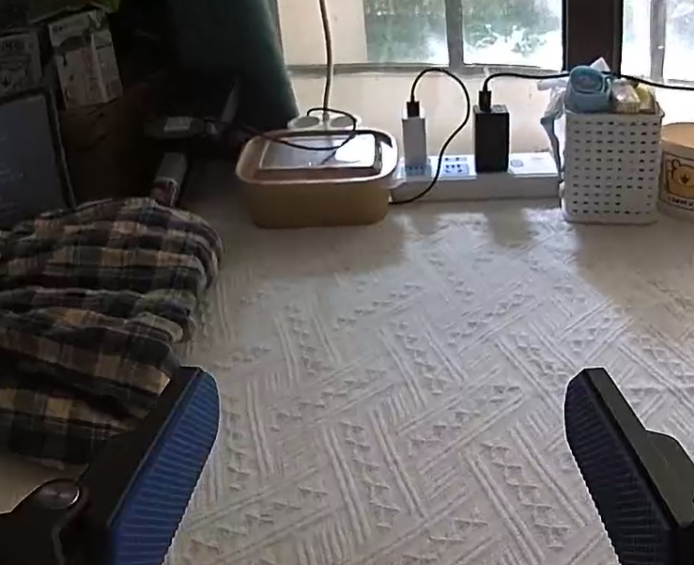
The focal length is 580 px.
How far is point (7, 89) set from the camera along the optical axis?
2.093ft

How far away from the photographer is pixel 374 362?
1.359 feet

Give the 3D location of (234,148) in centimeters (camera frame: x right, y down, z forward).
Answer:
(-12.8, -14.9, 62.9)

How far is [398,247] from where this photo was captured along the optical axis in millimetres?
545

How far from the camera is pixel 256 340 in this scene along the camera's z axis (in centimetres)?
44.7

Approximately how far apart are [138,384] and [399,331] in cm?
19.8

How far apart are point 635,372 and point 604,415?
0.31 meters

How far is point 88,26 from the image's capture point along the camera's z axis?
558 millimetres

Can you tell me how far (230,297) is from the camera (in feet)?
1.64

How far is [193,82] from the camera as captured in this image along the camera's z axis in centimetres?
64.3

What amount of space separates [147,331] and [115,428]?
68 mm

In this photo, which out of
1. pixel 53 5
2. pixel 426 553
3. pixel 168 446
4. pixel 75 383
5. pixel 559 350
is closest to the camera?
pixel 168 446

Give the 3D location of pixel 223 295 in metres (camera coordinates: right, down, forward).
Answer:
(-0.110, 0.013, 0.504)

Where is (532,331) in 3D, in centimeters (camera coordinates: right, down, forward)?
(13.9, 3.8, 41.9)

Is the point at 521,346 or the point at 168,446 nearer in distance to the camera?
the point at 168,446

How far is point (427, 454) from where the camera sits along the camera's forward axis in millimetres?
336

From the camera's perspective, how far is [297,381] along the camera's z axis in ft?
1.33

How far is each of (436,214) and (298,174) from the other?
0.15 m

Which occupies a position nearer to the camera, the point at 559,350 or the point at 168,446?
the point at 168,446

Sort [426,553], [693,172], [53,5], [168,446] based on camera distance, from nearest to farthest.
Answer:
1. [168,446]
2. [426,553]
3. [693,172]
4. [53,5]

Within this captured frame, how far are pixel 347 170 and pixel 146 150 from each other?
0.25m

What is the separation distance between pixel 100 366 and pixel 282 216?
28.3 cm

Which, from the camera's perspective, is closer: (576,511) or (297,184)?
(576,511)
